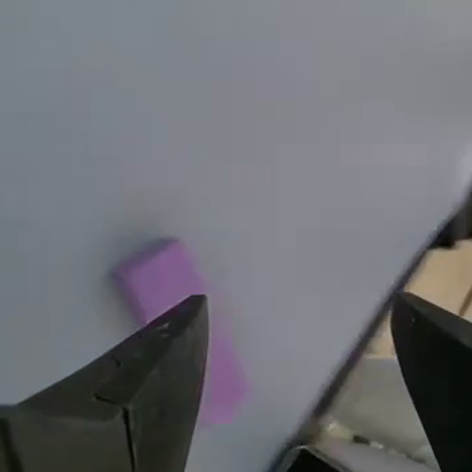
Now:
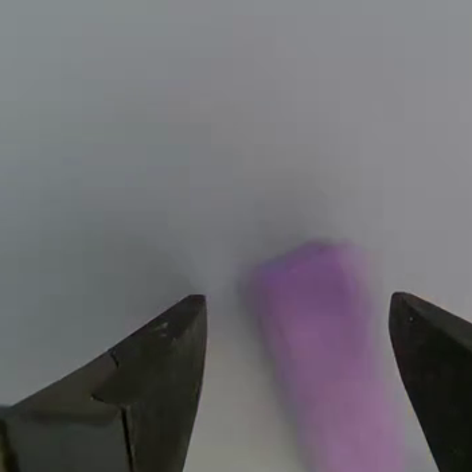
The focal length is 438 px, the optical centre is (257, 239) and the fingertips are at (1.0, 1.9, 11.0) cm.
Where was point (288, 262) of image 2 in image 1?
[152, 255]
